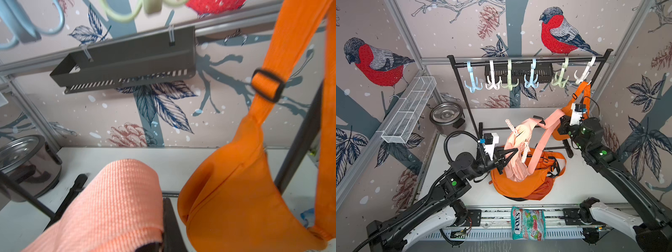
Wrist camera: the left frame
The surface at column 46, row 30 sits 47 cm from the camera.
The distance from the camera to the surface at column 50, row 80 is 58 cm.
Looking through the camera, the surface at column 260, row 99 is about 14 cm away.
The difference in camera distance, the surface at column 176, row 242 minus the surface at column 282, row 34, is -5 cm.
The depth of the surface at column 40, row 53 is 51 cm.
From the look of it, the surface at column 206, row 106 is 54 cm from the camera.
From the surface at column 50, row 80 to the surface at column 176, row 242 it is 77 cm.
